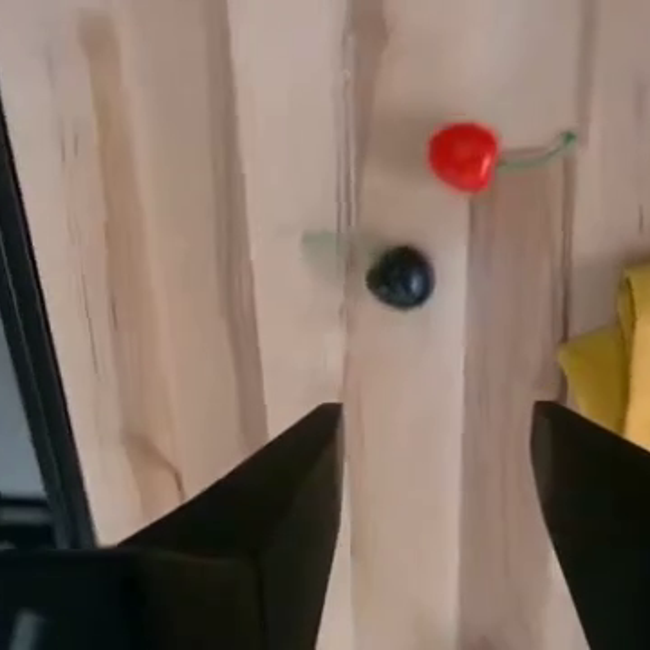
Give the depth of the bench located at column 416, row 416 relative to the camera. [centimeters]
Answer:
26.0cm.
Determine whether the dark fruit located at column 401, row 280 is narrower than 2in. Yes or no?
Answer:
Yes.
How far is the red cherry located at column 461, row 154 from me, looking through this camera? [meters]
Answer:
0.202m.
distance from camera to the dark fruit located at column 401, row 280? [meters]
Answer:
0.219m.
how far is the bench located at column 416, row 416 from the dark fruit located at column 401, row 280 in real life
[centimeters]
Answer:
7.0cm.
